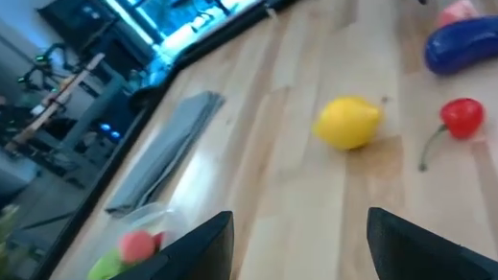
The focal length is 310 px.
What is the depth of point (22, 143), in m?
3.001
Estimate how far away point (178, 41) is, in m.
4.427
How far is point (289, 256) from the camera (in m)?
0.244
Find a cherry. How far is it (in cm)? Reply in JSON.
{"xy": [460, 115], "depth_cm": 20.7}
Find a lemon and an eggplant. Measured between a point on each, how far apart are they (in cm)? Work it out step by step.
Lemon: pixel (347, 123), depth ≈ 25.0 cm
Eggplant: pixel (482, 43), depth ≈ 23.2 cm
Difference across the image ≈ 11.3 cm
Depth difference = 25.0 − 23.2 = 1.8 cm
Straight-line distance = √(difference across the image² + depth difference²) = √(11.3² + 1.8²) = 11.4 cm
